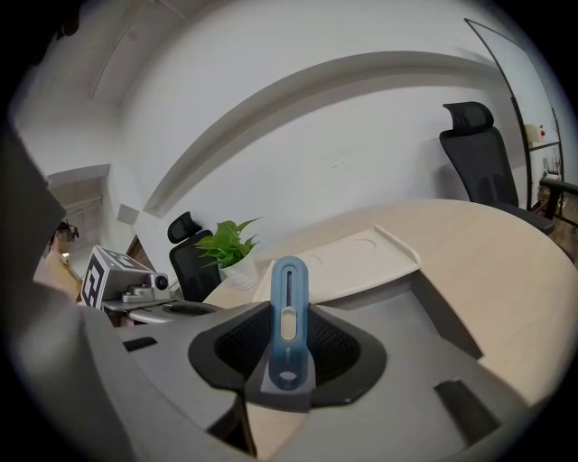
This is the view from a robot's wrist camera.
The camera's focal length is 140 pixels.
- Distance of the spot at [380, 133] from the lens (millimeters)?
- 544 millimeters
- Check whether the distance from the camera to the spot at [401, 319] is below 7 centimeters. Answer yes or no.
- no
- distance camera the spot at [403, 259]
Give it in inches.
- 5.9 inches
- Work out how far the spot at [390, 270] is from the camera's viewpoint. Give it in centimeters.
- 14.8 centimeters
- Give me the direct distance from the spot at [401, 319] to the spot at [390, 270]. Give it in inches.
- 2.9 inches
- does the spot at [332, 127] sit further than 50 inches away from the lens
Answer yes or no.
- no
